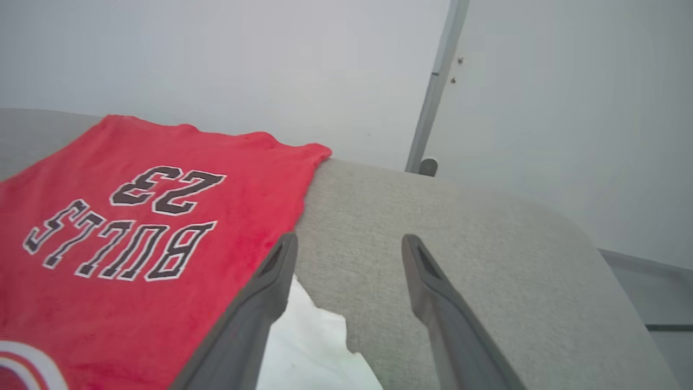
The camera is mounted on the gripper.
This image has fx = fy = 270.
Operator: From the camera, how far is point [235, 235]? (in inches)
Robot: I'd say 9.8 inches.
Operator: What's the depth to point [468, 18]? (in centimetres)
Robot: 43.5 centimetres or so.
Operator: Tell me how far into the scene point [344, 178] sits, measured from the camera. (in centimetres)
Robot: I'd say 35.2 centimetres.
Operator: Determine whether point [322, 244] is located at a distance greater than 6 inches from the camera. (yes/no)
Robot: Yes
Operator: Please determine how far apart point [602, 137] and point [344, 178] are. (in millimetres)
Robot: 556 millimetres
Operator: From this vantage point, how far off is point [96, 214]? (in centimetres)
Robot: 25.6 centimetres.
